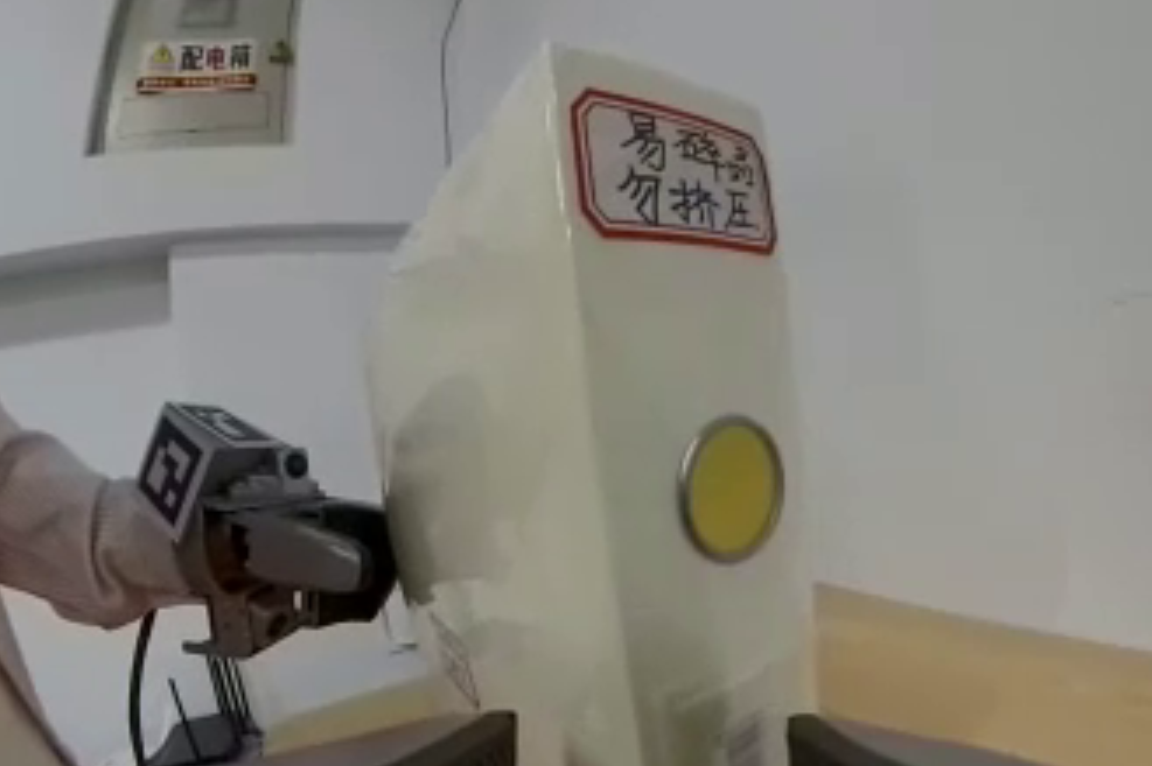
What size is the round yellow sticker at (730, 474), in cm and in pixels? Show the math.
True size ≈ 2.7 cm
Opposite edges: (730, 417), (730, 561)
Apparent size = 561 − 417 = 144 px
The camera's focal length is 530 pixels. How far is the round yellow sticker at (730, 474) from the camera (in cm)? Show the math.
Depth = focal length × true size / apparent size = 530 × 2.7 / 144 = 9.9 cm
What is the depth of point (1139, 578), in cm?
35.7
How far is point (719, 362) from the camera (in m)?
0.094
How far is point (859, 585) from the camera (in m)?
0.596
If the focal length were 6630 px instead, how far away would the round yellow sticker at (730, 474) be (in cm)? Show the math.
Depth = focal length × true size / apparent size = 6630 × 2.7 / 144 = 124.3 cm
